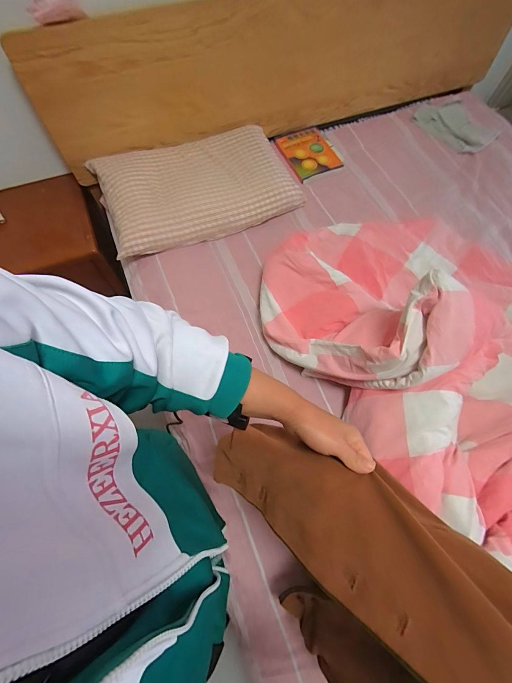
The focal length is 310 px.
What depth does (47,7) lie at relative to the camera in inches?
31.11

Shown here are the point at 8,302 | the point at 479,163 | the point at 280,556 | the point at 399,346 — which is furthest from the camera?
the point at 479,163

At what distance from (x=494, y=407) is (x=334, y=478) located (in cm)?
70.0

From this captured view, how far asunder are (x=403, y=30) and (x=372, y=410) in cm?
147.4

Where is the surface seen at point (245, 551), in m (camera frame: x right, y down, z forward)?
(-0.025, 0.495, 0.721)

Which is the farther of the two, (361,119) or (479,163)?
(361,119)

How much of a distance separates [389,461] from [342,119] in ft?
4.809

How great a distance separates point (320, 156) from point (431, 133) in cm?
50.2

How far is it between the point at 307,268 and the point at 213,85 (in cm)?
77.9

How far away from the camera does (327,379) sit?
88.2cm

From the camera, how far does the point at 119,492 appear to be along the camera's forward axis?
20.8cm

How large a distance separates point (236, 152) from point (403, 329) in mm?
968

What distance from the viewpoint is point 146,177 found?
109.9 cm

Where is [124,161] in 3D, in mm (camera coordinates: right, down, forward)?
(-474, -649, 1100)

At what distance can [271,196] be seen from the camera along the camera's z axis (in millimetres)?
1098

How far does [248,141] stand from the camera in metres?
1.189

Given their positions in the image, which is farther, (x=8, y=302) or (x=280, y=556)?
(x=280, y=556)

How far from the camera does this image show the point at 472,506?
0.625 meters

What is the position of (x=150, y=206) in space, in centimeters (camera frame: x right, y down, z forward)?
(-36.3, -46.5, 105.6)

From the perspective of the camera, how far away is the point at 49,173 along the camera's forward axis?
1207mm

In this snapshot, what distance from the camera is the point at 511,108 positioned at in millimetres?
1659

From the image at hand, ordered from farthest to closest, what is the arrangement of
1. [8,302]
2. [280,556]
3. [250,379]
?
[280,556] → [250,379] → [8,302]
